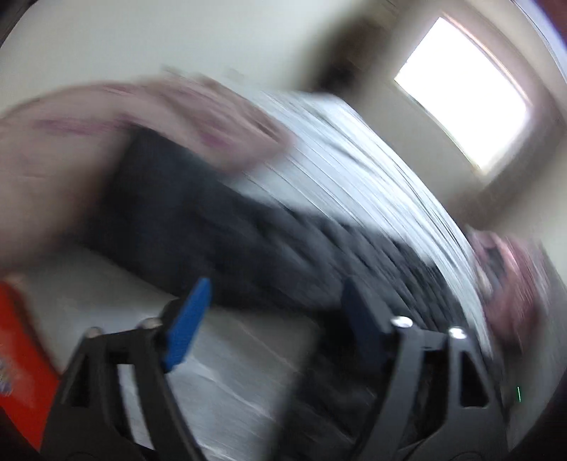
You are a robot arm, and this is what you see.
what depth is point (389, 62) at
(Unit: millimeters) Somewhere near 1585 mm.
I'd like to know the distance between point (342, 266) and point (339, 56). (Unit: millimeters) 2231 mm
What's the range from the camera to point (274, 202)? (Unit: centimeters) Estimated at 41.9 cm.
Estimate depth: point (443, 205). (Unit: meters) Looks like 1.978 m.
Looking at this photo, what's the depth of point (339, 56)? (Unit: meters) The camera is 1.623 m from point (339, 56).
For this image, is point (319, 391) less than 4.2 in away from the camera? No.
